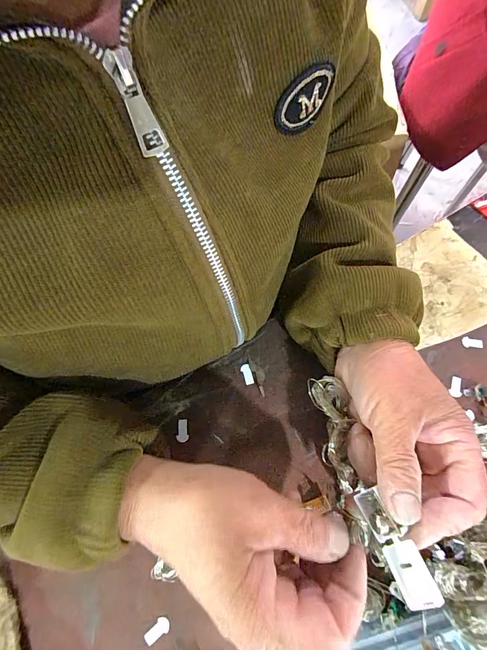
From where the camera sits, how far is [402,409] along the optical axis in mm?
186

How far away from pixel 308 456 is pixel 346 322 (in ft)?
0.376

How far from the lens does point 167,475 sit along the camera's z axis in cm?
17.2

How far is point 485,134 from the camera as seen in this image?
610 mm

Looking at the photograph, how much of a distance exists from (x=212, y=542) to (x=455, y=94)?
2.686ft

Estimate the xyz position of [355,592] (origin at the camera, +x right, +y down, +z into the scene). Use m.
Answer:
(0.055, 0.132, 0.160)

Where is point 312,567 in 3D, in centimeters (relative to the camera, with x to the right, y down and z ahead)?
(3.9, 13.5, 18.2)

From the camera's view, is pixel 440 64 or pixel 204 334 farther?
pixel 440 64

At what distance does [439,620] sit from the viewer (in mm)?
206

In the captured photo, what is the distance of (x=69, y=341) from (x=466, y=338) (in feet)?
1.049

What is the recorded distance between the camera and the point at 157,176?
140 mm

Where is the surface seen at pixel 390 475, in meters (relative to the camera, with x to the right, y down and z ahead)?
(0.080, 0.082, 0.177)

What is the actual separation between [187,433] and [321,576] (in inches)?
5.19

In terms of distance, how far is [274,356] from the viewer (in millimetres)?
283

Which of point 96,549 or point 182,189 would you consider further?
point 96,549

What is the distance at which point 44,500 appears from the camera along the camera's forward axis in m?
0.166

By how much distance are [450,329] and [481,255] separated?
3.40 inches

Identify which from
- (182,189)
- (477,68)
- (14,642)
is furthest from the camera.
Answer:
(477,68)

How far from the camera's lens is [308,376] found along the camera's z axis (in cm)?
28.0

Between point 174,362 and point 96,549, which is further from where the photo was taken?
point 174,362

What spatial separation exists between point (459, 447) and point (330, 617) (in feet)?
0.362

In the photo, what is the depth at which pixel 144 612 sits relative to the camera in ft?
0.743

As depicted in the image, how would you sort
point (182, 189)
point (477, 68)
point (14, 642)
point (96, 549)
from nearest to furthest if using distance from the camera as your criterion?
point (182, 189), point (96, 549), point (14, 642), point (477, 68)
